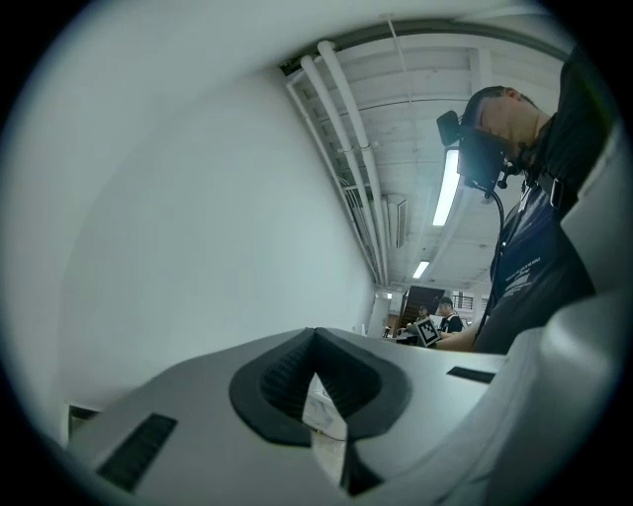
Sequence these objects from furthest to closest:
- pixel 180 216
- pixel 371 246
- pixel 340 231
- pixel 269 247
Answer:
pixel 371 246 → pixel 340 231 → pixel 269 247 → pixel 180 216

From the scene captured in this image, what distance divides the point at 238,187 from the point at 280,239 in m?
0.608

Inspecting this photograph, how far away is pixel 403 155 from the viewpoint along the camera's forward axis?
69.60 inches

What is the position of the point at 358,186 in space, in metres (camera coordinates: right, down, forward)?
(0.608, -0.987, 2.063)

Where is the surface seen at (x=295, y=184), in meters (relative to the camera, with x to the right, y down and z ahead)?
(-0.245, -0.752, 1.541)

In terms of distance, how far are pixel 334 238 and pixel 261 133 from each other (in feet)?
5.829

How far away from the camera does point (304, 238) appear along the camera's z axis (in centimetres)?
173.6

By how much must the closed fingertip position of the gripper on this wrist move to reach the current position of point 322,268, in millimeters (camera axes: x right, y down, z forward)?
(70, 177, 2040)

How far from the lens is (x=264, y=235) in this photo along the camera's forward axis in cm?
125.0

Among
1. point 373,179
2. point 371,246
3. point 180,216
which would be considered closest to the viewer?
point 180,216

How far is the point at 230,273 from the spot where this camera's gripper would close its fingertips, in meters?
1.097

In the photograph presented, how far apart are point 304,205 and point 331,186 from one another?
0.845 metres

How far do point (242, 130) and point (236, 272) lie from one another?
112.1 cm

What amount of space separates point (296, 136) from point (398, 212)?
2046 mm

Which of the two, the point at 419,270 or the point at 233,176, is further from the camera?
the point at 419,270

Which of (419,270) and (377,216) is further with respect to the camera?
(419,270)

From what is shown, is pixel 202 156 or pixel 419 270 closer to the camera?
pixel 202 156

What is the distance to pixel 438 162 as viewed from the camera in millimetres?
1600

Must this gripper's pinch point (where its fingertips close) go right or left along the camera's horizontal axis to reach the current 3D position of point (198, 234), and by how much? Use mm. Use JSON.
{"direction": "left", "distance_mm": 744}

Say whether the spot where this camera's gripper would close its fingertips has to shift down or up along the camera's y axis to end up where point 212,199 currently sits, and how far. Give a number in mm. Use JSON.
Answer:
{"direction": "up", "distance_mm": 403}

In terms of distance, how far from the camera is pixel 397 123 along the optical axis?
1.387 m

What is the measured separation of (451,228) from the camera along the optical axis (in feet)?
7.384

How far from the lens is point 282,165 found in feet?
4.428

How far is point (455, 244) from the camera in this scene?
2.801 m

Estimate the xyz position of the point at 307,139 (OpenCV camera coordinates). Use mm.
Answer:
(-135, -1458, 1651)

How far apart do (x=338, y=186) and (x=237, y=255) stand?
71.25 inches

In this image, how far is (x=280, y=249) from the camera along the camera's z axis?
4.677ft
